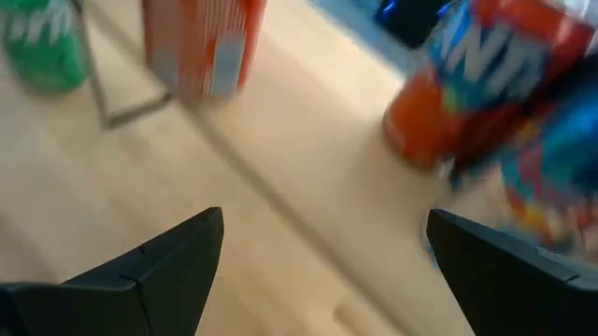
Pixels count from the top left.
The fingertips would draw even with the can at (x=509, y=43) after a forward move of 2.5in.
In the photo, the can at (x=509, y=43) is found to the right of the gripper.
